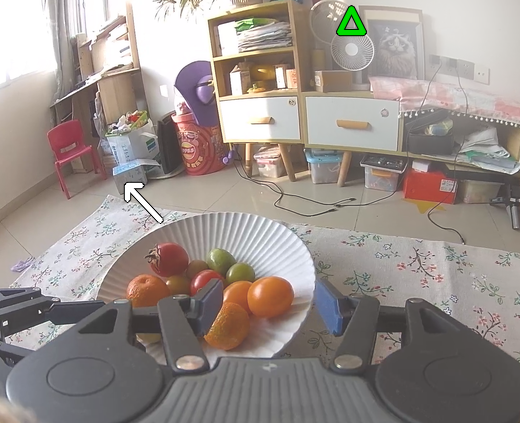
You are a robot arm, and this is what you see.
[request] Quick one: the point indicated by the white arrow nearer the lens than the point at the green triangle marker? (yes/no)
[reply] No.
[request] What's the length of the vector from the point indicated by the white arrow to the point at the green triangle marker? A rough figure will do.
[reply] 142cm.
